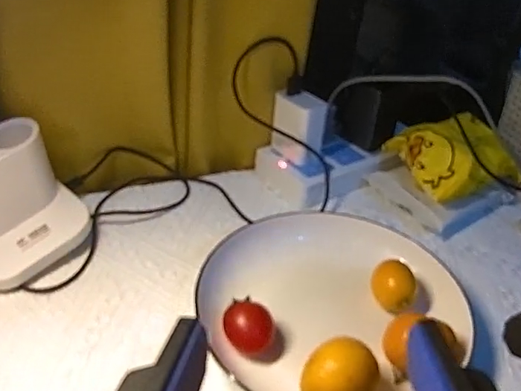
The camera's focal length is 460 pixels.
**Question:** Any idea how wide the red cherry tomato at (246, 322) is? Measure in inches. Number only.
**Answer:** 1.3

**Question:** distance from the orange fruit at (341, 372) to the small yellow fruit at (391, 281)? Measure in inches. Number only.
**Answer:** 3.6

**Question:** Estimate the distance that separates the white plate at (304, 264) and the red cherry tomato at (246, 322). Measure in inches. Number only.
**Answer:** 3.4

**Question:** Estimate the camera's range to the small yellow fruit at (391, 281). Measure in inches. Number only.
**Answer:** 11.6

